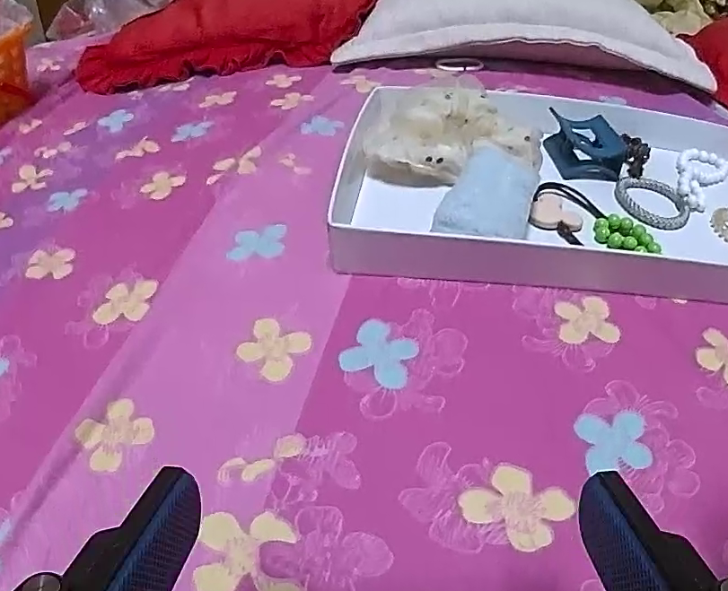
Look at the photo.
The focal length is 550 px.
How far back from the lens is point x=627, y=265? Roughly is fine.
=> The distance from the camera to point x=627, y=265 is 28 centimeters.
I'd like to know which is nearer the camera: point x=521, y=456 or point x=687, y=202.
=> Of point x=521, y=456 and point x=687, y=202, the shallower in depth is point x=521, y=456.
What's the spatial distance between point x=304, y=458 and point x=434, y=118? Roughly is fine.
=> The real-world distance between point x=304, y=458 and point x=434, y=118 is approximately 27 centimeters.
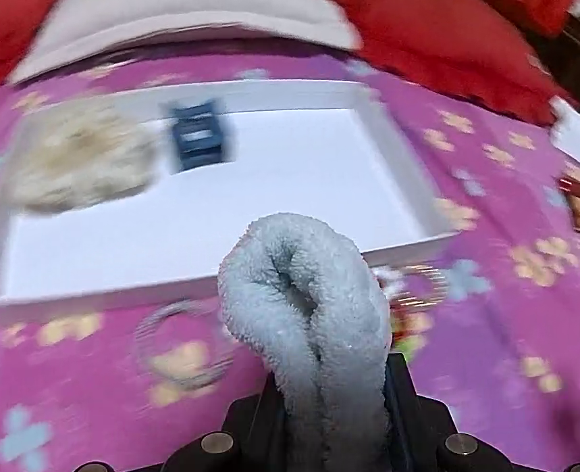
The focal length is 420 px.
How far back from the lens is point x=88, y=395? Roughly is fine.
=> The distance from the camera to point x=88, y=395 is 21 centimeters.
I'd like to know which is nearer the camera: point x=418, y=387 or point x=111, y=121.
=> Of point x=418, y=387 and point x=111, y=121, the shallower in depth is point x=418, y=387.
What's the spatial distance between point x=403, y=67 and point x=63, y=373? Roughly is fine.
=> The real-world distance between point x=403, y=67 and point x=63, y=373 is approximately 50 centimeters.
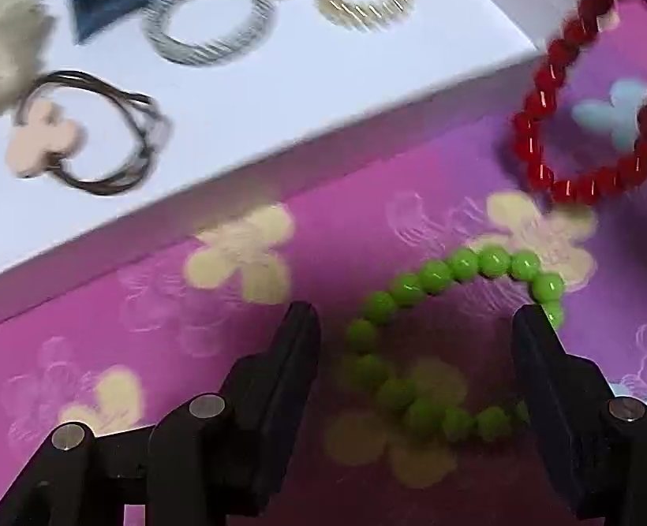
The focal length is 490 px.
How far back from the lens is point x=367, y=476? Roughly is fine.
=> The distance from the camera to point x=367, y=476 is 12 centimeters.
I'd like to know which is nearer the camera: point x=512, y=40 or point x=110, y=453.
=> Of point x=512, y=40 and point x=110, y=453, the shallower in depth is point x=110, y=453.
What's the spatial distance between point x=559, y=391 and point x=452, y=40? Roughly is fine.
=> The real-world distance between point x=559, y=391 and point x=452, y=40 is approximately 15 centimeters.
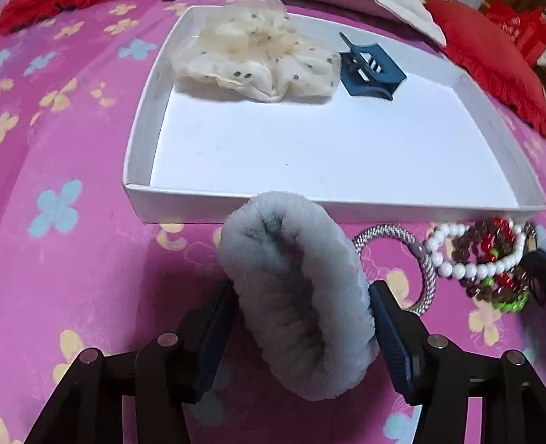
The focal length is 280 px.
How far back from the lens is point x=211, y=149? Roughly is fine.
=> The distance from the camera to point x=211, y=149 is 16 centimeters.
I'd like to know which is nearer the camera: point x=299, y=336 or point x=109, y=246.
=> Of point x=299, y=336 and point x=109, y=246, the shallower in depth is point x=299, y=336.
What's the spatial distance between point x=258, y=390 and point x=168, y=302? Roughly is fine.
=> The real-world distance between point x=258, y=390 and point x=168, y=302 is approximately 6 centimeters.
